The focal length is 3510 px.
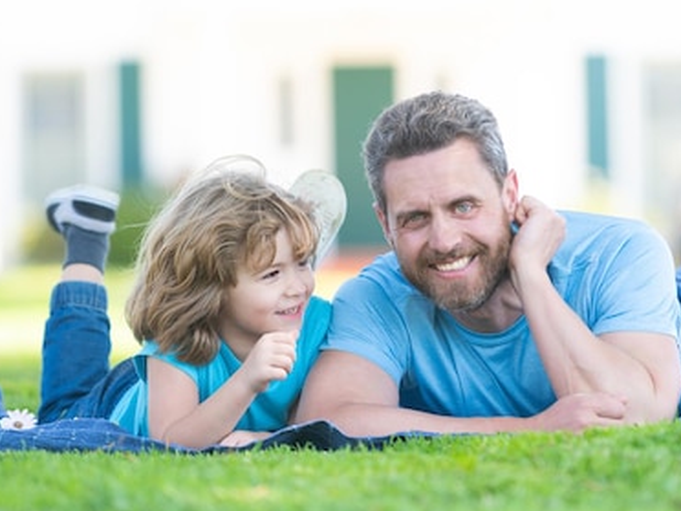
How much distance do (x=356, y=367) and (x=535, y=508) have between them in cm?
289

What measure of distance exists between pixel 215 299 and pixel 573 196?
26.9m

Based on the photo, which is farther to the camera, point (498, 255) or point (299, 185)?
point (299, 185)

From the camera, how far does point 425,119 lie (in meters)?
10.1

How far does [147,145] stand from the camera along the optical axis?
38921mm

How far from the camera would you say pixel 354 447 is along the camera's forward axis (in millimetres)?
9614

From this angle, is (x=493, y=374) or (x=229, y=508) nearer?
(x=229, y=508)

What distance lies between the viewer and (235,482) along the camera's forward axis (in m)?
8.18

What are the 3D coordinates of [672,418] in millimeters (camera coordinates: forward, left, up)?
(10109, -957, -469)

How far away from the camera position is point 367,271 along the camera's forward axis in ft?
36.3

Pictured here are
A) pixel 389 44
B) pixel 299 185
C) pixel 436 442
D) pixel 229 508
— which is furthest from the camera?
pixel 389 44

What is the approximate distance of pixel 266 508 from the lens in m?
7.49

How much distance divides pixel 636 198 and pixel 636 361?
28636 mm

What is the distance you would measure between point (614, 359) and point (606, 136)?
2872 cm

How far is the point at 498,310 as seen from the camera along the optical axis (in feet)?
34.4

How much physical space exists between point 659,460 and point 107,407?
13.2ft

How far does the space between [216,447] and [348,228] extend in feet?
97.9

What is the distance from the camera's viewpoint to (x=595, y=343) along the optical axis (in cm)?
982

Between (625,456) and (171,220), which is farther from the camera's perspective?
(171,220)

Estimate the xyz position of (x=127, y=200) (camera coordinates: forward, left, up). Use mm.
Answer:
(36488, 2219, 571)

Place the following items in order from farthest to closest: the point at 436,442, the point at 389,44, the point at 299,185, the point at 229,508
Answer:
the point at 389,44 → the point at 299,185 → the point at 436,442 → the point at 229,508

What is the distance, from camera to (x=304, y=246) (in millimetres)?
10461

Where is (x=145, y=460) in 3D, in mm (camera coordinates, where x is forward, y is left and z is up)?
(9135, 507, -534)
